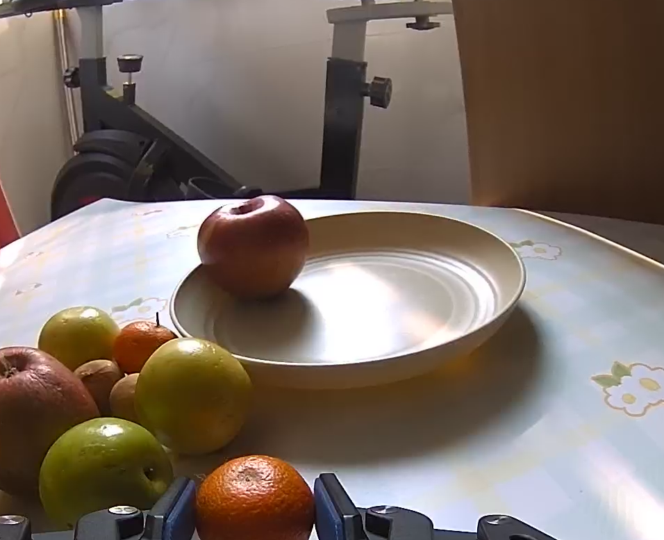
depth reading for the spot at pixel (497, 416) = 20.1 cm.
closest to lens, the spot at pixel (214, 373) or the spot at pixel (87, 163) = The spot at pixel (214, 373).
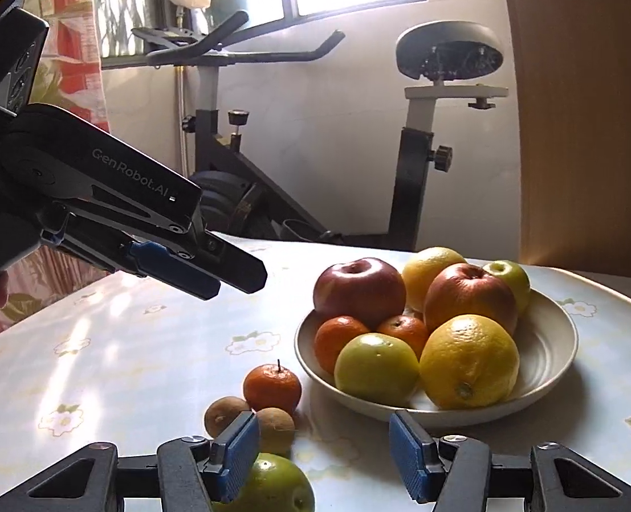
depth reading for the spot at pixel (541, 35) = 37.8 cm.
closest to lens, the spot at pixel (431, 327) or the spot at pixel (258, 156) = The spot at pixel (431, 327).
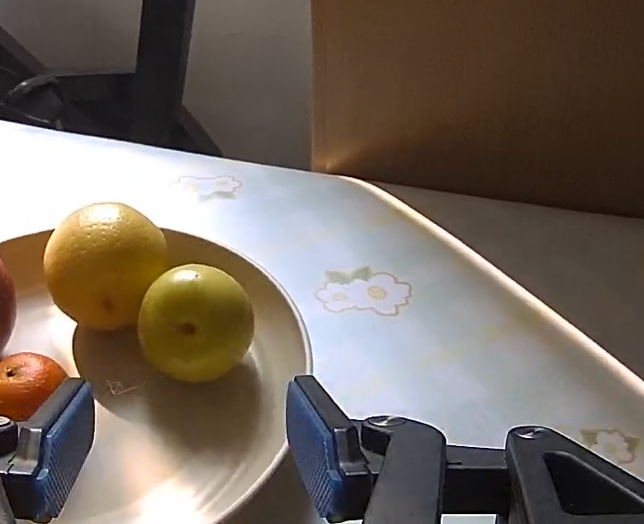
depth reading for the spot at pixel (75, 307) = 26.4 cm.
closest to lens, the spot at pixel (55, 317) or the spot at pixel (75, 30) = The spot at pixel (55, 317).
